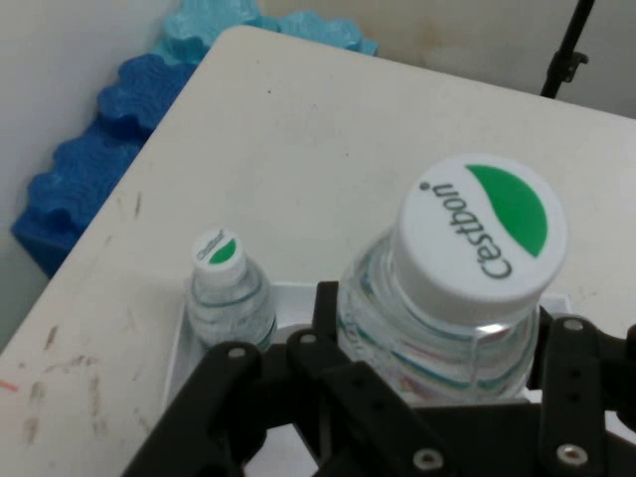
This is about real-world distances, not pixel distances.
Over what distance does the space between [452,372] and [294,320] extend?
38.4 centimetres

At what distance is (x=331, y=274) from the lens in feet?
1.833

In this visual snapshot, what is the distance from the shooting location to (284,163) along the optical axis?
0.628 meters

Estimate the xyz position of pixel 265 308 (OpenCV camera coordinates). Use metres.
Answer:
(-0.036, 0.049, 0.410)

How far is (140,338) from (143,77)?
0.372 metres

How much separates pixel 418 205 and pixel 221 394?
2.30 inches

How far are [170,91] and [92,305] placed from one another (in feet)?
1.032

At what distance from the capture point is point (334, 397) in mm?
113

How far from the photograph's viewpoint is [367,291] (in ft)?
0.492

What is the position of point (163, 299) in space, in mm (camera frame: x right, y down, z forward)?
(-141, 56, 547)

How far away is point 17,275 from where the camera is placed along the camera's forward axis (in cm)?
71.5

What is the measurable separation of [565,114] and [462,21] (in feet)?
1.036

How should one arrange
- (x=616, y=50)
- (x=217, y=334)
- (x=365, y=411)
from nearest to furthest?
(x=365, y=411)
(x=217, y=334)
(x=616, y=50)

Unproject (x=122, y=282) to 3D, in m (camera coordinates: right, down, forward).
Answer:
(-0.181, 0.042, 0.557)

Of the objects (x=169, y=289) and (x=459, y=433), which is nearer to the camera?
(x=459, y=433)

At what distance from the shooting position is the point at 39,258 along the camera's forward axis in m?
0.721

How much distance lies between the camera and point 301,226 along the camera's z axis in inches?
23.10

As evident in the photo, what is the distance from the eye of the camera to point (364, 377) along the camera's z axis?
0.117m

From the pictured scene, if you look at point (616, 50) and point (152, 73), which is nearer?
point (152, 73)

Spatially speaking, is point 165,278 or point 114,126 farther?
point 114,126

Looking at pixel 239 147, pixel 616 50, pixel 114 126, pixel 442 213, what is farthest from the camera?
pixel 616 50

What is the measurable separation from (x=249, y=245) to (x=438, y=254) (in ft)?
1.505

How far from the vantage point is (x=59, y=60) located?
675 mm
